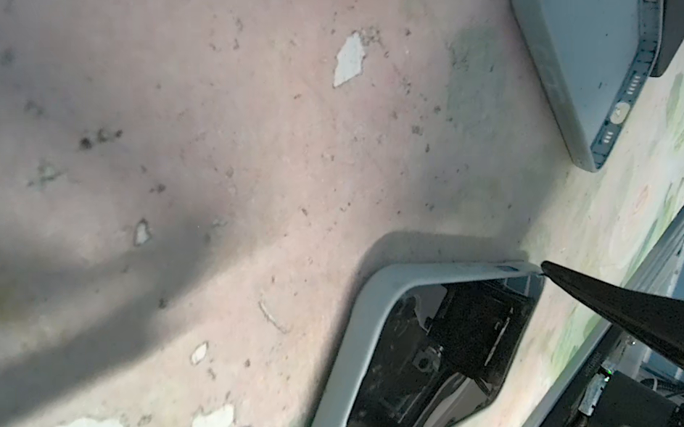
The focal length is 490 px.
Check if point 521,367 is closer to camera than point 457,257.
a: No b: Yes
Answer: a: No
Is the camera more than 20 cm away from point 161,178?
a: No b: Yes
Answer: a: No
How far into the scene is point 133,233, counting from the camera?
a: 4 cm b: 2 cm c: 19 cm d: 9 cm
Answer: d: 9 cm
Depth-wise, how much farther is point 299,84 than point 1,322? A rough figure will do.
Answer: 3 cm.
